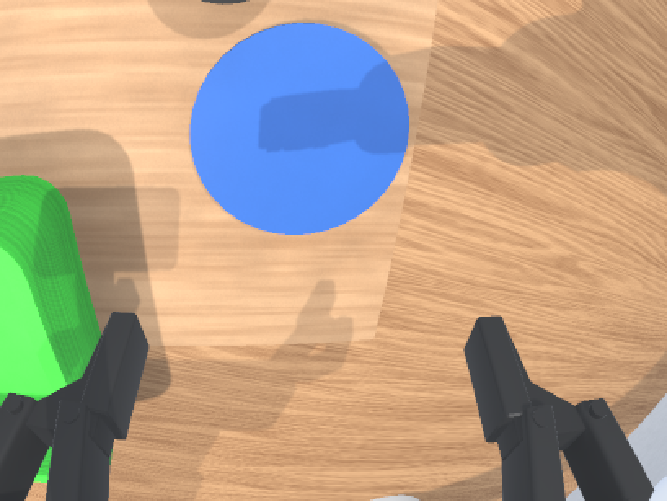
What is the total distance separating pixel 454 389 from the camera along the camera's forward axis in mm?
283

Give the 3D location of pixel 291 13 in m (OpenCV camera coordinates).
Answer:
(-0.015, -0.086, 0.149)

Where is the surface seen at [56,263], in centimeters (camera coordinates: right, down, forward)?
(-10.6, 0.6, 15.1)

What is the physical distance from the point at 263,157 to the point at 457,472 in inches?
12.65

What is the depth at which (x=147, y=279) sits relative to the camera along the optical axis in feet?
0.634

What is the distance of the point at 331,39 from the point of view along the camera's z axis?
0.504ft

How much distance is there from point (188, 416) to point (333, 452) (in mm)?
106

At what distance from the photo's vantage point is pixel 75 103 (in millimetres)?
147

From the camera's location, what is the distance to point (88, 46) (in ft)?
0.451

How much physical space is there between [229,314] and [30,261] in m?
0.101

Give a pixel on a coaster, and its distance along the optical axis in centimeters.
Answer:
(299, 128), 16.9 centimeters

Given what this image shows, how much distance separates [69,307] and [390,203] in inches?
5.70

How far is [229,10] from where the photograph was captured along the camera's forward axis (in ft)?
0.471

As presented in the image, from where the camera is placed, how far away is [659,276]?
0.930 ft

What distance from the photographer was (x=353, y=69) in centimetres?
16.1
